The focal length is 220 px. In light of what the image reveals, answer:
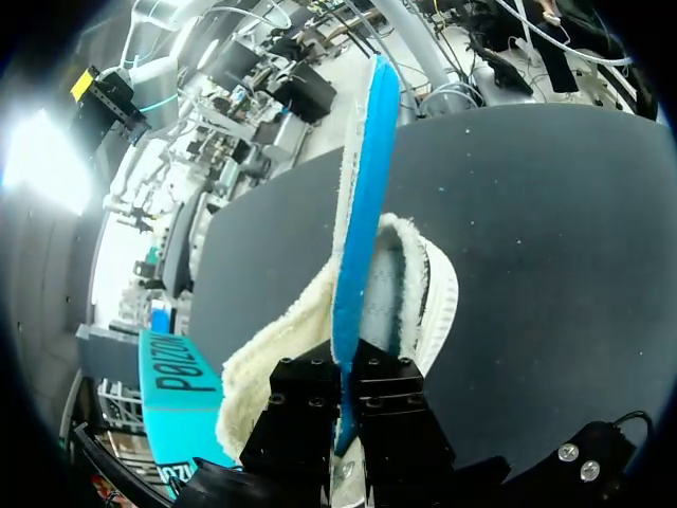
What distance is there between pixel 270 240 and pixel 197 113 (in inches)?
79.22

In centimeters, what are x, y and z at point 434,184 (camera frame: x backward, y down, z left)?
(-16.5, -6.2, -7.3)

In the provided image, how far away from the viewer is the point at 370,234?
0.070m

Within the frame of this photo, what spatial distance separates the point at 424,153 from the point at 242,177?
3.047 metres

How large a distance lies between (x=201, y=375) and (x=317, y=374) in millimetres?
373

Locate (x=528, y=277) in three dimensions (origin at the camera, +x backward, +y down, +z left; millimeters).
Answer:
(-105, 11, -115)

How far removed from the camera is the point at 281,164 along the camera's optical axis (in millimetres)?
1840

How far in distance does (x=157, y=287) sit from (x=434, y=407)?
4005mm

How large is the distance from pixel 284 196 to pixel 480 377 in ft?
1.052

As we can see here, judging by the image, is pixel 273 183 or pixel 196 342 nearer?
pixel 273 183

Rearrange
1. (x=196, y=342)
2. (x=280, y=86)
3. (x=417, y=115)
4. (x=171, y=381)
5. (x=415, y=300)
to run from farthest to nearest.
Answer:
(x=280, y=86), (x=417, y=115), (x=196, y=342), (x=171, y=381), (x=415, y=300)

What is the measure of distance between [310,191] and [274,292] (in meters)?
0.135

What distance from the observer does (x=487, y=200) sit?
0.438ft

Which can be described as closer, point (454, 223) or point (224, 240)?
point (454, 223)

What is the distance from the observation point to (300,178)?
0.299 meters

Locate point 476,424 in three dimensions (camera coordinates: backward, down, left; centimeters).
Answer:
(-9.6, 10.7, -8.6)

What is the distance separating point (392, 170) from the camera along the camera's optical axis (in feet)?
0.644

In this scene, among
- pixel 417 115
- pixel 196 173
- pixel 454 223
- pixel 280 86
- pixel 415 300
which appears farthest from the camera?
pixel 196 173

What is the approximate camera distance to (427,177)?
17.1 centimetres

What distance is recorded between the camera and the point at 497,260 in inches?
4.78

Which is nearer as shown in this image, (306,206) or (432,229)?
(432,229)

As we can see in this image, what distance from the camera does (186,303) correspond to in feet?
3.369

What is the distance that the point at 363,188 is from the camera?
0.066 metres
